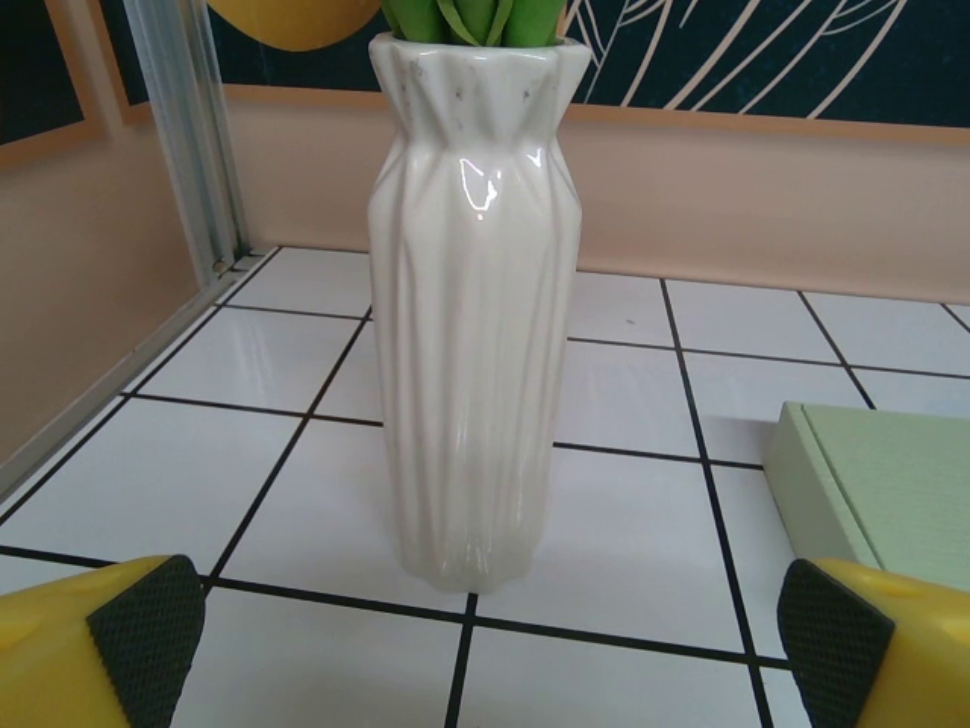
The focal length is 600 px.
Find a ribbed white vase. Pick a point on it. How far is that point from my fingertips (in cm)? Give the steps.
Where the fingertips would meet: at (491, 585), depth ≈ 9.4 cm
Ribbed white vase: at (473, 216), depth ≈ 14.2 cm
Ahead = object depth - fingertip depth = 14.2 - 9.4 = 4.8 cm
Right of the fingertips ≈ -0.3 cm
Down from the fingertips ≈ -7.0 cm
Total distance = √(ahead² + right² + down²) = √(4.8² + (-0.3)² + (-7.0)²) = 8.5 cm
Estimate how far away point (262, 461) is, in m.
0.281
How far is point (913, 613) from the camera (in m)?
0.071
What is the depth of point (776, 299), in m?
0.427
